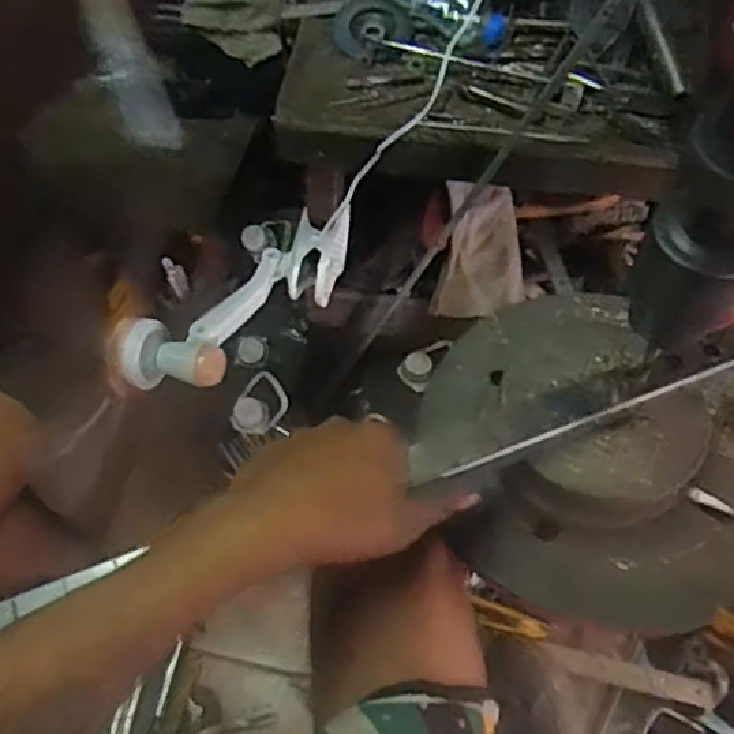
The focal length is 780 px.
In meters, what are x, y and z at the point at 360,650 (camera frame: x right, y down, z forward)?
(-0.004, 0.165, 0.449)

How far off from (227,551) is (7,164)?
34.34 inches

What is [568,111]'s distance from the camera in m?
0.884

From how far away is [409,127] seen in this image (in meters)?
0.847

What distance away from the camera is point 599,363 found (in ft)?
1.653

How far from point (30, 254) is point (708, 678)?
103.5 centimetres

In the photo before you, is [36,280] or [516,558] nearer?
[516,558]

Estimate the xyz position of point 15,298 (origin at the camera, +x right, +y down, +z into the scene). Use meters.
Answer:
(-0.527, -0.103, 1.157)

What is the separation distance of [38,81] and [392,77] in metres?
0.466

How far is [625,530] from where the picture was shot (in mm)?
493

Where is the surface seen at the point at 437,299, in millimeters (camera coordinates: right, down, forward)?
(100, -96, 1117)

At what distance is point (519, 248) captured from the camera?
3.659 feet

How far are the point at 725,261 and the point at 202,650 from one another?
3.839 feet

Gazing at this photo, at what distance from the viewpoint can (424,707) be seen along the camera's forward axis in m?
0.425

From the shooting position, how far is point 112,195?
3.901 ft

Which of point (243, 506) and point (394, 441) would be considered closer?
point (243, 506)

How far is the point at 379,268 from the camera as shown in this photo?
111.0cm

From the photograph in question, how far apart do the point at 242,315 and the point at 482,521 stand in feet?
1.772

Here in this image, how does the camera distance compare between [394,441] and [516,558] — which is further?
[516,558]

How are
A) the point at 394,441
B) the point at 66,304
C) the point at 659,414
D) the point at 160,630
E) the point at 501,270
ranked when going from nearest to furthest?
the point at 160,630, the point at 394,441, the point at 659,414, the point at 501,270, the point at 66,304

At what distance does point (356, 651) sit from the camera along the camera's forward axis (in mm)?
449

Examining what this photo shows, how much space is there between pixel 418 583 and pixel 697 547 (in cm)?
17.8

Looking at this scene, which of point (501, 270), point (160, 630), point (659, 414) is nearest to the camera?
point (160, 630)
